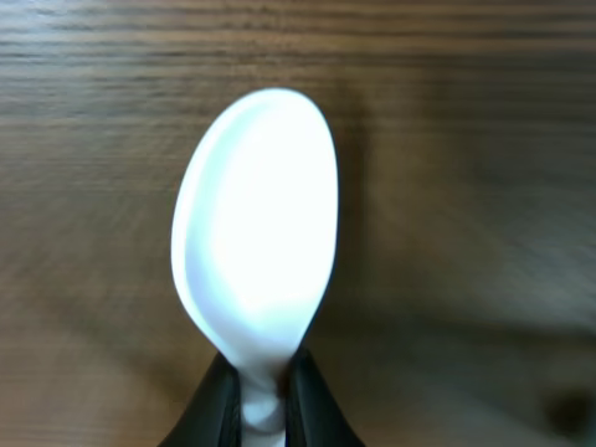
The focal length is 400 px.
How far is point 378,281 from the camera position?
106 millimetres

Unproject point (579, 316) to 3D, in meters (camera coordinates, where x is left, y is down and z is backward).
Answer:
(-0.077, 0.025, -0.116)

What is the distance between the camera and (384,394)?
0.12 m

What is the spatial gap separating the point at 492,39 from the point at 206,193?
6.4 centimetres

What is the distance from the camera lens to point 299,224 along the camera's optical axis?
0.268 ft

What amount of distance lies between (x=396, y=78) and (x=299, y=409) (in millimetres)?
66

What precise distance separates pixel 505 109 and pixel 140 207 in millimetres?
84

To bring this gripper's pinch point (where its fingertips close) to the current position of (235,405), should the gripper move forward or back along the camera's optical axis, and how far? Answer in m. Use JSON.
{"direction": "back", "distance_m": 0.018}

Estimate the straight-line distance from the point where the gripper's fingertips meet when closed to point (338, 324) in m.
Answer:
0.03

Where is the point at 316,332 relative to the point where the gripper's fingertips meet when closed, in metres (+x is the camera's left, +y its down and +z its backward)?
(-0.013, -0.004, -0.017)

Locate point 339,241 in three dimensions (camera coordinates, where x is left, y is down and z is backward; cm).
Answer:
(-1.0, 0.4, -10.0)

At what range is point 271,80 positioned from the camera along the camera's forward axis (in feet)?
0.27

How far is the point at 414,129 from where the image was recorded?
0.09m

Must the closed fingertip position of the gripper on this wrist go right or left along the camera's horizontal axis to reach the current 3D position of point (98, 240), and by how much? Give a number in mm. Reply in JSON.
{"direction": "left", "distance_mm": 40}

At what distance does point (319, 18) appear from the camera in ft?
0.26

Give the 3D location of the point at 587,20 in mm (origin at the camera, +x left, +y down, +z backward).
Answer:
(-56, -39, -82)

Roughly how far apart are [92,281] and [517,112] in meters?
0.11

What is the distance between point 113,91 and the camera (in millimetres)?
80

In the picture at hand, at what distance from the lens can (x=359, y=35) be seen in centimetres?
8.0

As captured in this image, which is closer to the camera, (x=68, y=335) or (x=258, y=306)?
(x=258, y=306)

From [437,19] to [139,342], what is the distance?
10.6cm

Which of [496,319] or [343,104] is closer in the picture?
[343,104]

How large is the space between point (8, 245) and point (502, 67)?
11.9cm

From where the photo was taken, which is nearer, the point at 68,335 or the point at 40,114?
the point at 40,114

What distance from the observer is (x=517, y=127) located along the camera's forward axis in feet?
0.30
